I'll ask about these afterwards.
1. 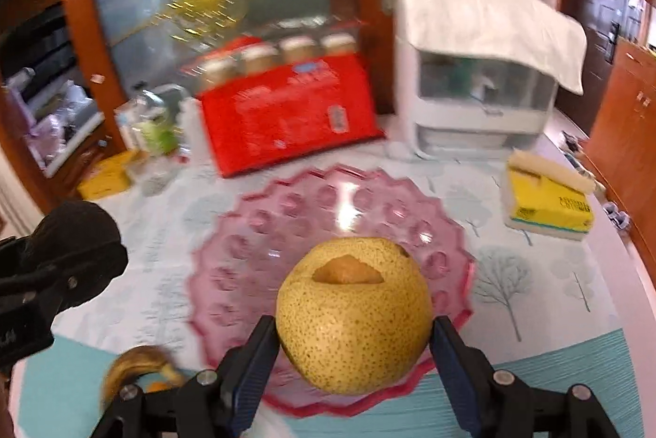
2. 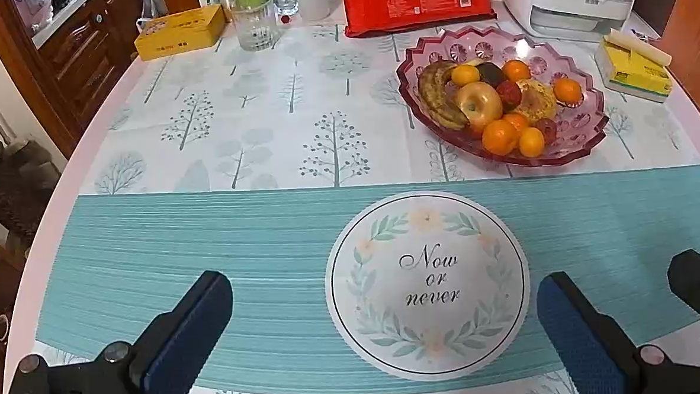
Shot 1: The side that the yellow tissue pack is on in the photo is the right.
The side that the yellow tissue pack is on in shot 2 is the left.
